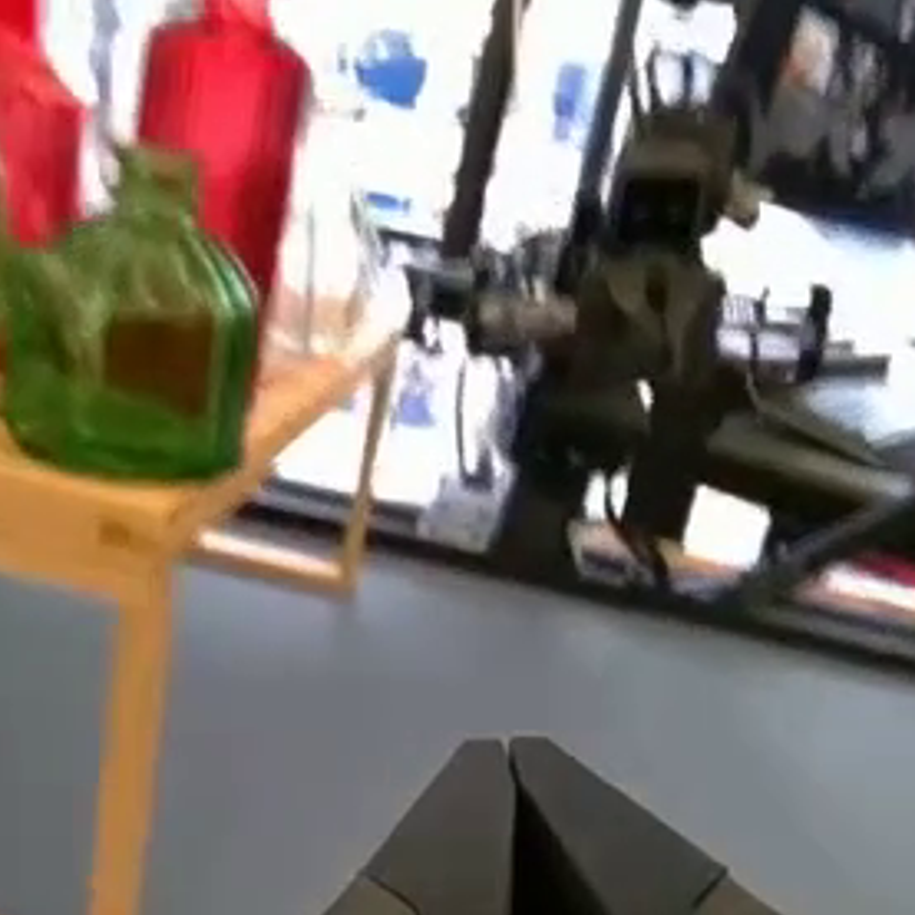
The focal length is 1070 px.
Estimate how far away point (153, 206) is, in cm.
26.8
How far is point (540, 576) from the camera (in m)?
0.741
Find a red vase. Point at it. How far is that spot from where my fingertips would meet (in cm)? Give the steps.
Where the fingertips would meet: pixel (498, 782), depth ≈ 11.0 cm
Red vase: pixel (226, 87), depth ≈ 30.9 cm
Forward = object depth - fingertip depth = 30.9 - 11.0 = 19.9 cm
Right of the fingertips ≈ -6.0 cm
Down from the fingertips ≈ -16.6 cm
Straight-line distance = √(forward² + right² + down²) = √(19.9² + (-6.0)² + (-16.6)²) = 26.6 cm
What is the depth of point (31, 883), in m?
0.373
